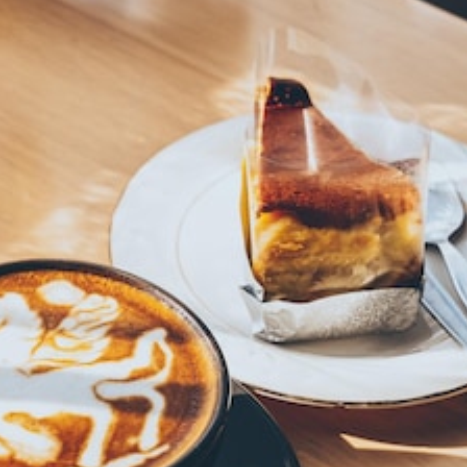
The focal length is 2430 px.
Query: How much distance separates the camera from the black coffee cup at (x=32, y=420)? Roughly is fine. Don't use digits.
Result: Seventy-five centimetres.
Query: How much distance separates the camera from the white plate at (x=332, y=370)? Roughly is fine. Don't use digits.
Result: Eighty-four centimetres.
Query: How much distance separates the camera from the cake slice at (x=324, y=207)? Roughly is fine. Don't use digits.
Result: Eighty-four centimetres.
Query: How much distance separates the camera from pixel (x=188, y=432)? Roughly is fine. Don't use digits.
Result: Seventy-four centimetres.
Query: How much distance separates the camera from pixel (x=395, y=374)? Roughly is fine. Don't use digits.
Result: Eighty-four centimetres.
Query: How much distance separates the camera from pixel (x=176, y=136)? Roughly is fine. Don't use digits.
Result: Ninety-six centimetres.
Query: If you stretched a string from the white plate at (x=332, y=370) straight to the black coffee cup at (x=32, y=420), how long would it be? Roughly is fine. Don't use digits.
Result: Fourteen centimetres.
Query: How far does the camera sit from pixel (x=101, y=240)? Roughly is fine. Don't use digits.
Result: Ninety-one centimetres.
